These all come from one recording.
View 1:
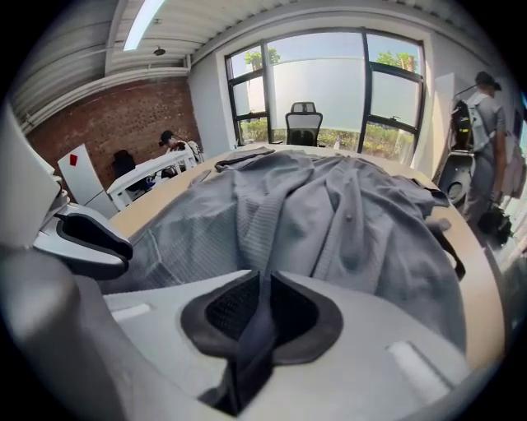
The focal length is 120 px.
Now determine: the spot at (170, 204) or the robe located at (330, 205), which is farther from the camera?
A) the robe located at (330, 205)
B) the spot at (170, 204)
B
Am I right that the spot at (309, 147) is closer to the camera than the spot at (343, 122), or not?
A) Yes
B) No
A
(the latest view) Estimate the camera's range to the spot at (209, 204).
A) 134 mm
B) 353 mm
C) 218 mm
C
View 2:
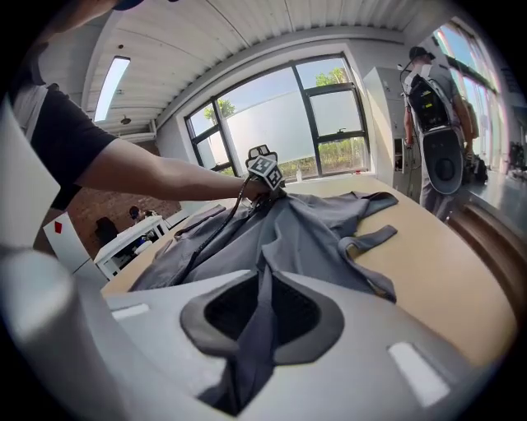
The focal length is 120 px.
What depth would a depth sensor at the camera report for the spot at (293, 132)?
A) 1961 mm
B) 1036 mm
A
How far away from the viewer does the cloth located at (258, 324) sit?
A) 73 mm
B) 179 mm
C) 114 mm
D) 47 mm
C
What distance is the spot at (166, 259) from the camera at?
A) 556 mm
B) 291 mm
B
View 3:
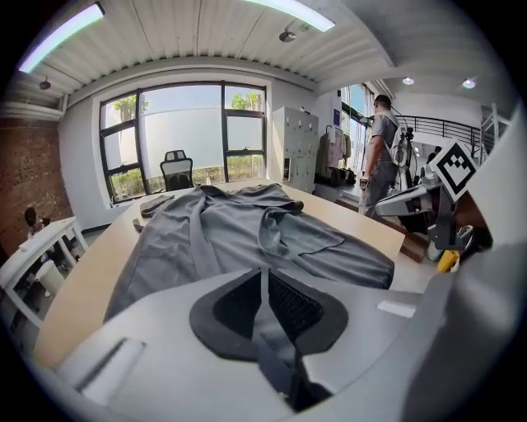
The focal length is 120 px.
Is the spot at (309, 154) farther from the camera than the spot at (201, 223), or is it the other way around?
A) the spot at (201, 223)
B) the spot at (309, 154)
B
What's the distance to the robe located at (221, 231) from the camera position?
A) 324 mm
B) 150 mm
A
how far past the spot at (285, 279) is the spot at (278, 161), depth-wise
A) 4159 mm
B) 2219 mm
B
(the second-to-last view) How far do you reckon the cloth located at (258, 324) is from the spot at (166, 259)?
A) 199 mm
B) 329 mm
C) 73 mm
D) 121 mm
B
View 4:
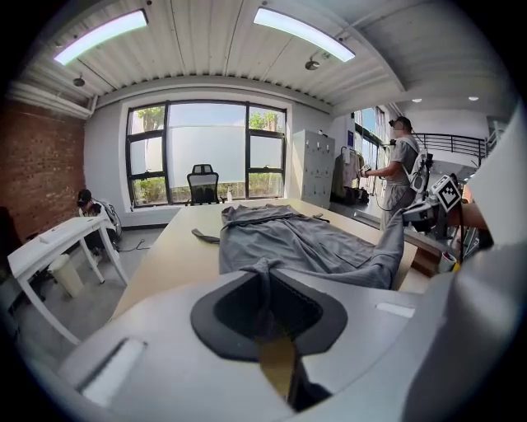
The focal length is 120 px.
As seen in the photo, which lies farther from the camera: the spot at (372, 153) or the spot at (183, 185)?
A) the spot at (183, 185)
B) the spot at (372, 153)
B
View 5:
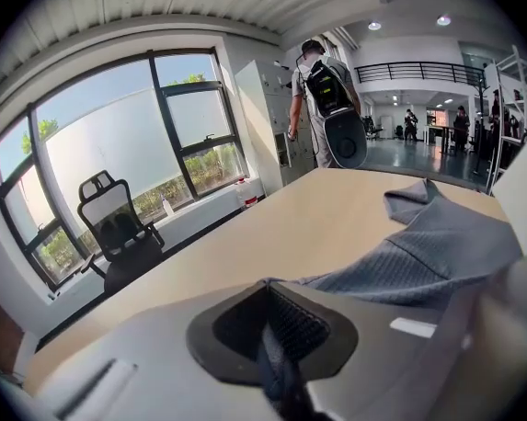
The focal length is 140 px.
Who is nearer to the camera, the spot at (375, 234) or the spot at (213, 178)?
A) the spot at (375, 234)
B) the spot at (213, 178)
A
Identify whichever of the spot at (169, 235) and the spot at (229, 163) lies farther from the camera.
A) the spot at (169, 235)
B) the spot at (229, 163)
B
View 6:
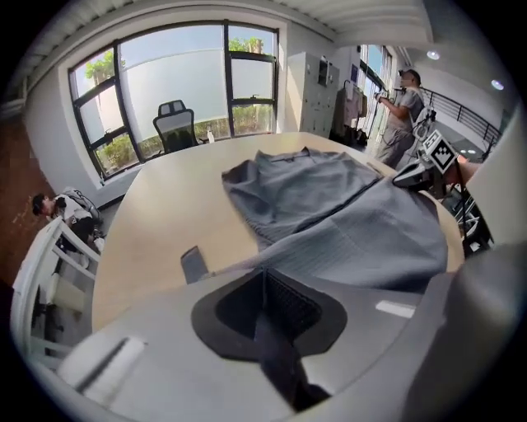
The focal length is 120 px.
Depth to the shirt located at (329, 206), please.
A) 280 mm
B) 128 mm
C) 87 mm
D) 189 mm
D
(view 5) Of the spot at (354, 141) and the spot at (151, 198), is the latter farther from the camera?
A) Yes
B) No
A
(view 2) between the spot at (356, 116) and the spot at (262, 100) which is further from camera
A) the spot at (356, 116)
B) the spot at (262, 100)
B
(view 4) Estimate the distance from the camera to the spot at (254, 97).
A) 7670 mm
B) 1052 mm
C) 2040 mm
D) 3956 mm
C
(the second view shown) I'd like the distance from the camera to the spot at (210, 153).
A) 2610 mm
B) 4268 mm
A
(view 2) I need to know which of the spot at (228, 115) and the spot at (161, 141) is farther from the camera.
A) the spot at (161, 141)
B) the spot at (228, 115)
A
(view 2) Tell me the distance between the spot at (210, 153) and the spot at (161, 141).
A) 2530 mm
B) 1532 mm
B
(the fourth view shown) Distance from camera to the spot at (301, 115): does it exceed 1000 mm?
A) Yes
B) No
A
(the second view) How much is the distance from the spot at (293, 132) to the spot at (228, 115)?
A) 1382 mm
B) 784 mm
A
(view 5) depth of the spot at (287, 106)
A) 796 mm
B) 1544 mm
B
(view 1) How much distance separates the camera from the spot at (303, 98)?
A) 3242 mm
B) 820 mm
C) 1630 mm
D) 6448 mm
C
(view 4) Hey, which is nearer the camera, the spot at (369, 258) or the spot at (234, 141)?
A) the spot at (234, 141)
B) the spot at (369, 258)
B
